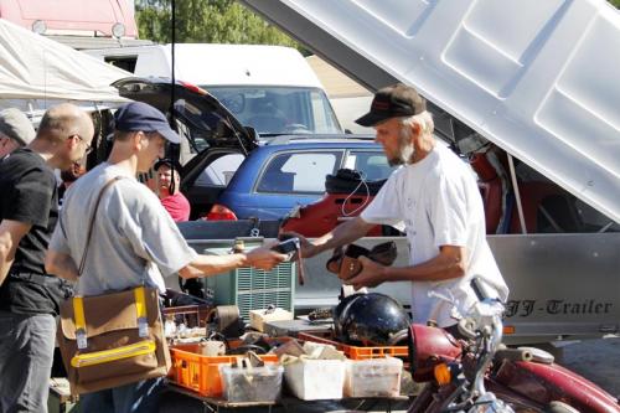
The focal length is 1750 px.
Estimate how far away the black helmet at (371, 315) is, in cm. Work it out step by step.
Opposite edges: (332, 318), (409, 318)
True size: about 37.4 cm
Size in pixels = 409 - 332 = 77 px
Distance = focal length * true size / size in pixels = 1750 * 37.4 / 77 = 850.0 cm
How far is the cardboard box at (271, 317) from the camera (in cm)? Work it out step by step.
Opposite edges: (249, 321), (293, 316)
True size: about 24.9 cm
Size in pixels = sqrt((293 - 249)^2 + (321 - 316)^2) = 44 px
Distance = focal length * true size / size in pixels = 1750 * 24.9 / 44 = 990.3 cm
